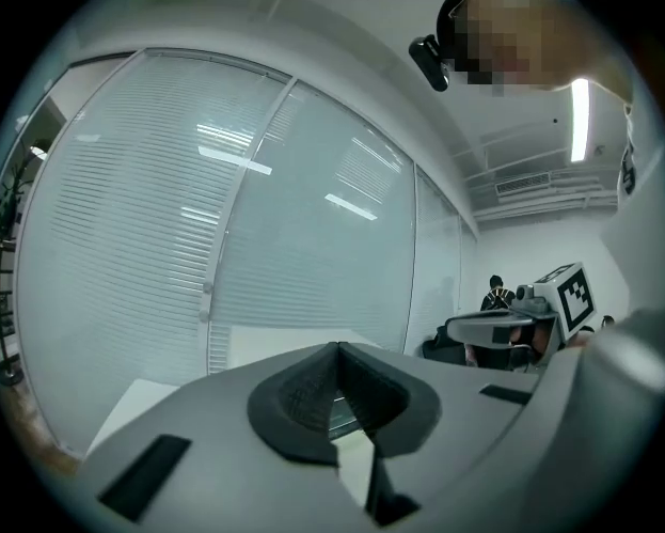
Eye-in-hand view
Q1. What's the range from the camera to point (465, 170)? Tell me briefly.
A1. It's roughly 81.9 inches from the lens.

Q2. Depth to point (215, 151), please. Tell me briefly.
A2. Approximately 17.4 inches.

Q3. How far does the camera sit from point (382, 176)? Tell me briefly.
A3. About 35.4 inches.

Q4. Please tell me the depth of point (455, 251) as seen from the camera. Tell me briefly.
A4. 60.2 inches, roughly.

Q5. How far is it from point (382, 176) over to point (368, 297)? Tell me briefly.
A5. 28.9 inches or so.

